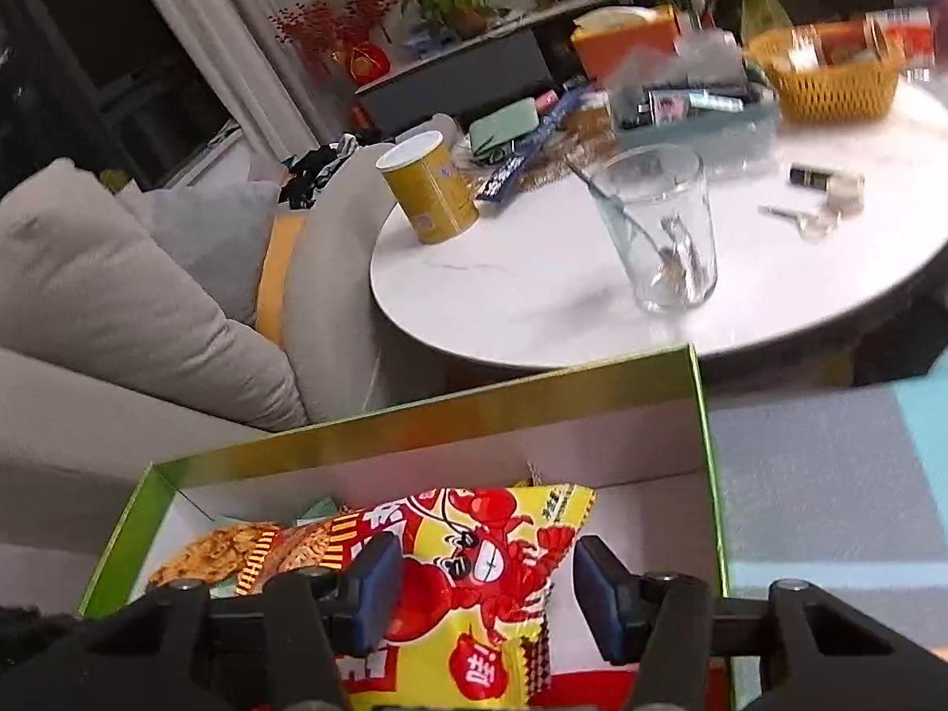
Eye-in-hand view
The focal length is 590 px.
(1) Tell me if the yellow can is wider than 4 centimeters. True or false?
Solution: True
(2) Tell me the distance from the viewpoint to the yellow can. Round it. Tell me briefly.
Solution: About 64 centimeters from the camera.
